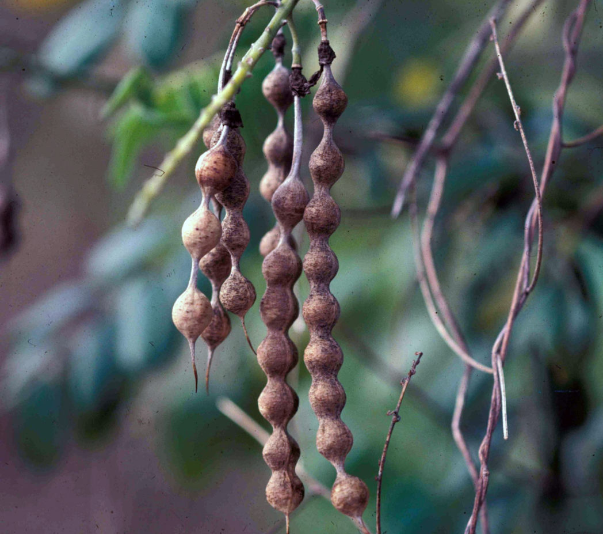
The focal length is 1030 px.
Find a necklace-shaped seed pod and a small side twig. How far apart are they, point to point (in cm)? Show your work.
Necklace-shaped seed pod: pixel (327, 305), depth ~ 30.8 cm
Small side twig: pixel (538, 212), depth ~ 33.1 cm
Gap across the image ~ 7.5 cm
Depth gap = 33.1 - 30.8 = 2.3 cm
Distance = sqrt(gap across the image**2 + depth gap**2) = sqrt(7.5**2 + 2.3**2) = 7.8 cm
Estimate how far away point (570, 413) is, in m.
0.49
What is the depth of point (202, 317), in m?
0.29
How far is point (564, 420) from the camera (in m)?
0.49
